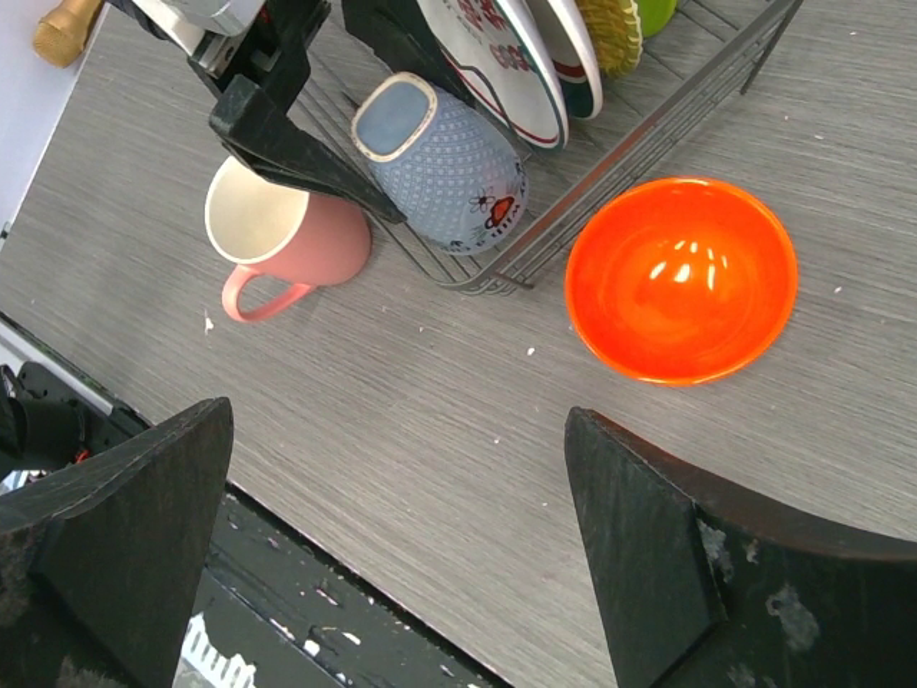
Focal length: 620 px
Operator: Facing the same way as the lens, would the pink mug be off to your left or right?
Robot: left
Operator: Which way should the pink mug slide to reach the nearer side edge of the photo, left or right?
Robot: left
